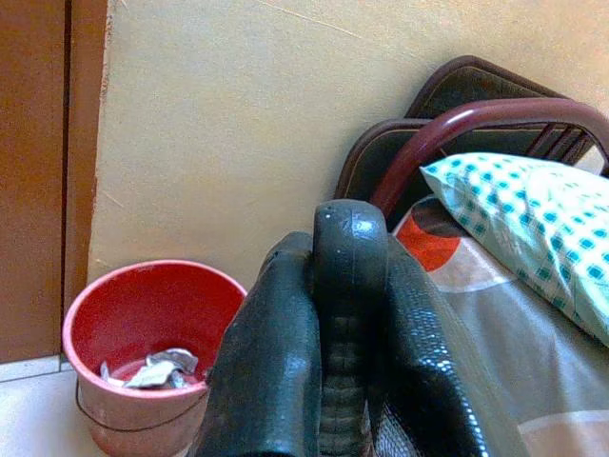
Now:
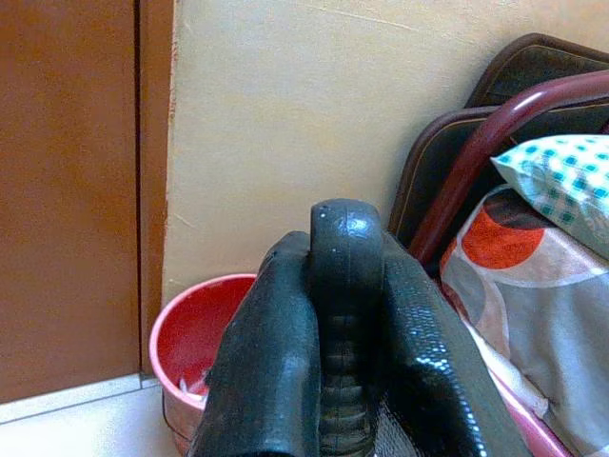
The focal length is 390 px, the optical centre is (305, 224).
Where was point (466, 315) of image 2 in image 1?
hidden
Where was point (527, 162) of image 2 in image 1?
[451, 174]
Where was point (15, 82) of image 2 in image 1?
out of view
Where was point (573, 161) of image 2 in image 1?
[489, 177]
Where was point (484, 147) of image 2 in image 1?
[416, 156]
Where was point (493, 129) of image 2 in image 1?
[425, 140]
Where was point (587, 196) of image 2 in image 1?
[497, 210]
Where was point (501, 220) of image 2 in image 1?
[426, 227]
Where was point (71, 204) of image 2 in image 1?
out of view
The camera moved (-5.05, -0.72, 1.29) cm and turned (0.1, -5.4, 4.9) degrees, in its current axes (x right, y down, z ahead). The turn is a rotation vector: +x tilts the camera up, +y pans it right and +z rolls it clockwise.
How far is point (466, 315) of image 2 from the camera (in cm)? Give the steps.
Match in image 1: hidden, so can't triangulate
Depth by eye: about 66.3 cm
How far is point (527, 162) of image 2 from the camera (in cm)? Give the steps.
Match in image 1: (451, 174)
Lens distortion: small
Corrected for the turn = (451, 174) rotated by (-0.1, 5.4, -4.9) degrees = (489, 158)
Disparity in x = 489 - 527 = -38 px
Pixels from centre = 489 - 305 = 184 px
Depth = (focal length * move right - pixels from centre * move ahead) / disparity = (390 * (-5.05) - 184 * 1.29) / (-38) = (-1969.5 - 237.36) / (-38) = -2206.86 / (-38) = 58.1 cm
